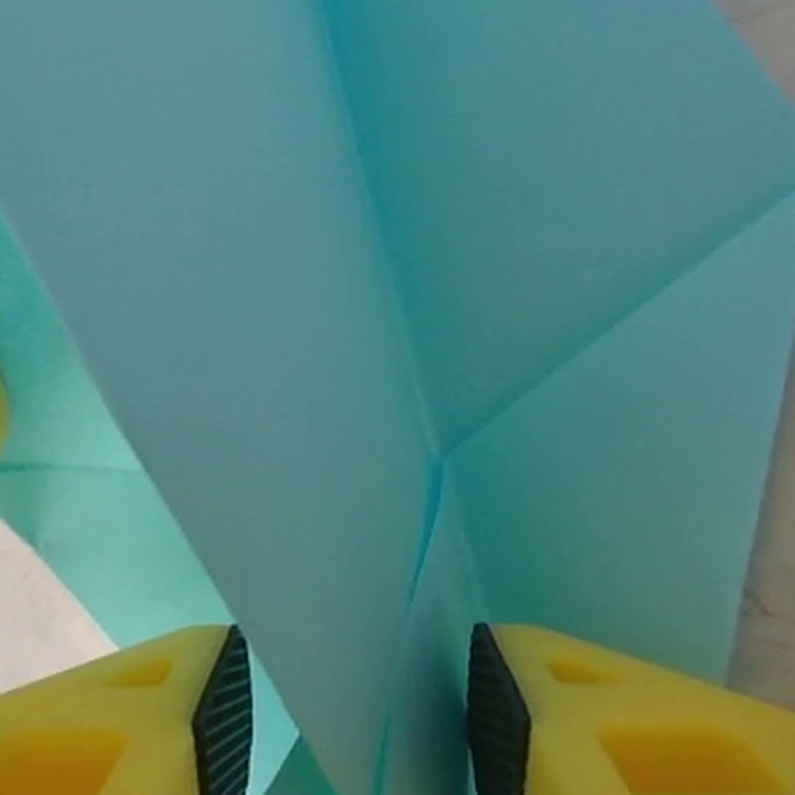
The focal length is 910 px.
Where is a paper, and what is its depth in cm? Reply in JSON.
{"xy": [409, 198], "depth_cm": 9.8}
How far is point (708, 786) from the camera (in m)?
0.068
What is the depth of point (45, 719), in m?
0.070
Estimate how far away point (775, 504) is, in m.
0.080
